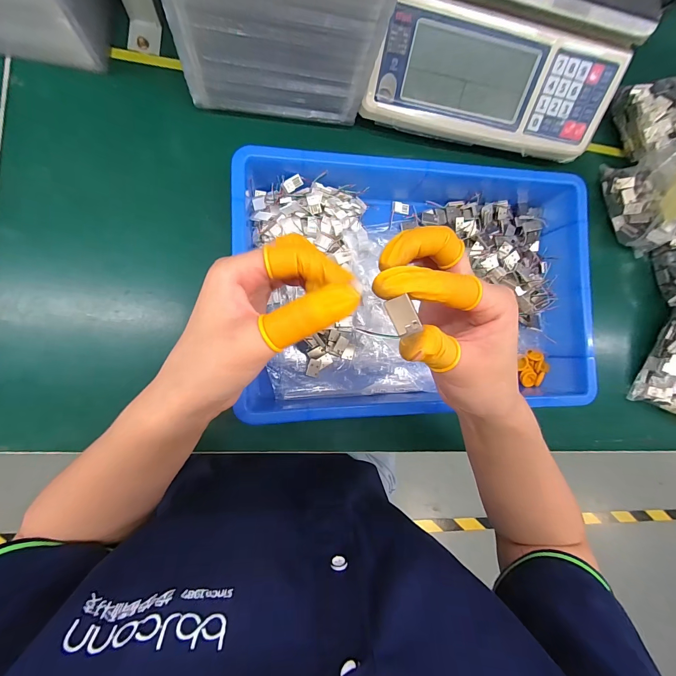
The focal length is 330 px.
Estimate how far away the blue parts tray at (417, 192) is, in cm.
34.5
